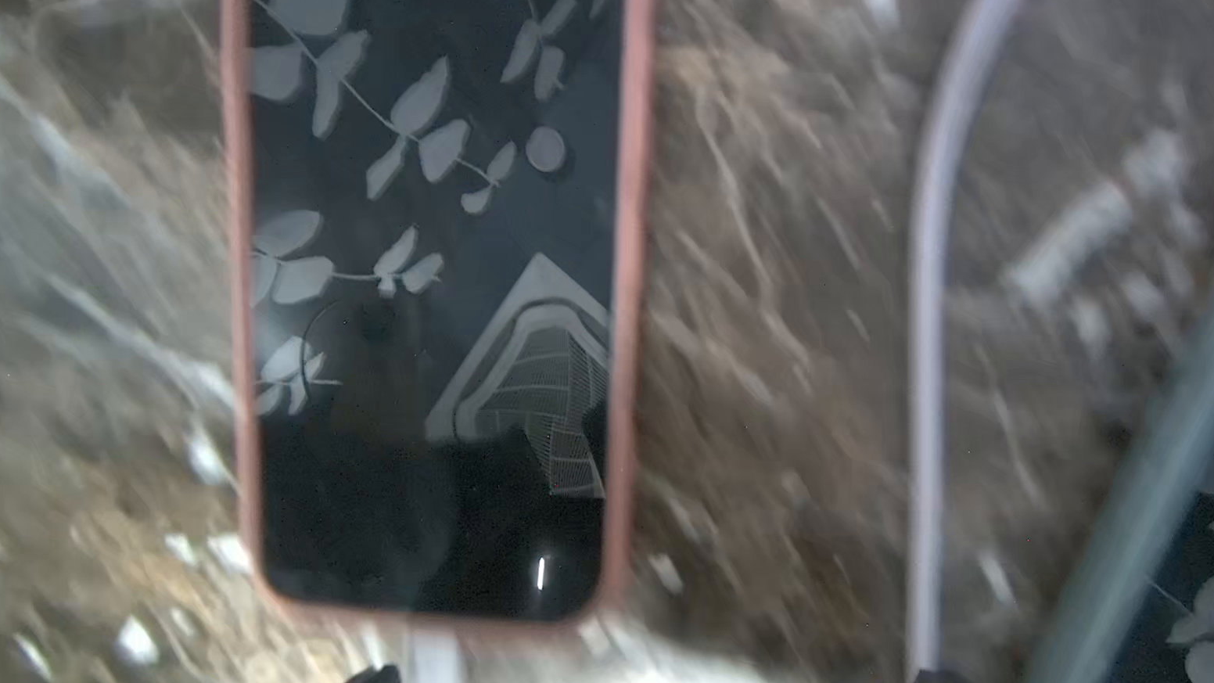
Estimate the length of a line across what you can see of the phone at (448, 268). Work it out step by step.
Real size ~ 8.6 cm
Opposite edges: (232, 268), (641, 268)
Size in the image = 641 - 232 = 409 px
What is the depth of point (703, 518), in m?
0.106
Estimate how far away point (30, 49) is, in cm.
11.0
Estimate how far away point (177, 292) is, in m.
0.112
